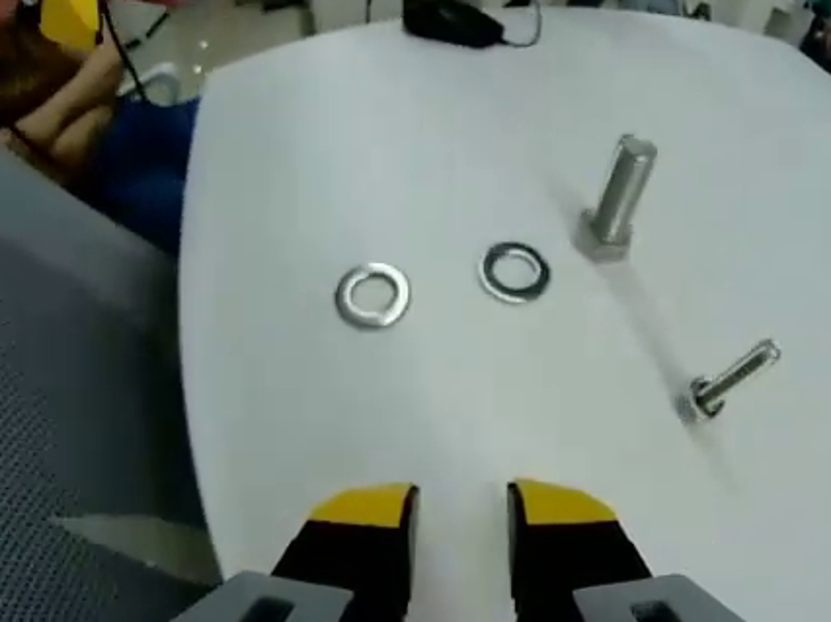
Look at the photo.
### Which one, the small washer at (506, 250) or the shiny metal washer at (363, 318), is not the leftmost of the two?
the small washer

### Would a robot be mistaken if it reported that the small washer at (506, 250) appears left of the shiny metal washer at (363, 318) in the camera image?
yes

